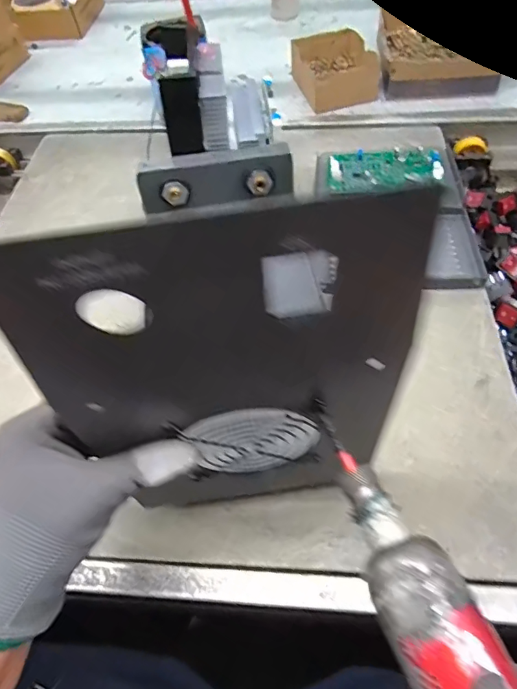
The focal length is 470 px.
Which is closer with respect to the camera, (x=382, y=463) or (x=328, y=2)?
(x=382, y=463)

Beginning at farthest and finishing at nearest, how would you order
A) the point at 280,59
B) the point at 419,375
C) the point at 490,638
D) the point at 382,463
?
the point at 280,59 > the point at 419,375 > the point at 382,463 > the point at 490,638

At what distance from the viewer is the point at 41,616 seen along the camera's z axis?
0.25 m

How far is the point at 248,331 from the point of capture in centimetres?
37.2

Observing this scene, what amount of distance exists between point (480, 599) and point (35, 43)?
1.12 m

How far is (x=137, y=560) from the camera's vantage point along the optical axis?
36.3 centimetres

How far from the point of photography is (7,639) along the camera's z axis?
0.24 m

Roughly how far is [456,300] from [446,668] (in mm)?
387

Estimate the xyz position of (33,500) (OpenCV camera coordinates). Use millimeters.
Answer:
(-118, 82, 243)

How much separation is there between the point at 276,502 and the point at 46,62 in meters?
0.92

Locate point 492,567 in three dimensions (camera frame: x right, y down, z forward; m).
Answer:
(0.172, 0.164, 0.341)

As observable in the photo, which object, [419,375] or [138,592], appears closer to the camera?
[138,592]

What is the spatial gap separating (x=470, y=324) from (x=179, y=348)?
308 mm

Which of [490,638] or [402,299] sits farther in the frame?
[402,299]

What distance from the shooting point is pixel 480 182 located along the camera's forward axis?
671 mm

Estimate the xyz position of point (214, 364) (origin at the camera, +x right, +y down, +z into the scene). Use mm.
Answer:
(-34, 15, 362)

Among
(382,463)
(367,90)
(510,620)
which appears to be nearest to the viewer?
(510,620)

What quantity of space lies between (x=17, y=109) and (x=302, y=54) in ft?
1.53

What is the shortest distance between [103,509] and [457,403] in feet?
1.04

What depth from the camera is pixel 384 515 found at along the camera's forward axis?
217 millimetres

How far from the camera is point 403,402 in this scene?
1.393 feet

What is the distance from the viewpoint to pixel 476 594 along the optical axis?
33.1cm

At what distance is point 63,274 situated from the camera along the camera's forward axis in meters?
0.16
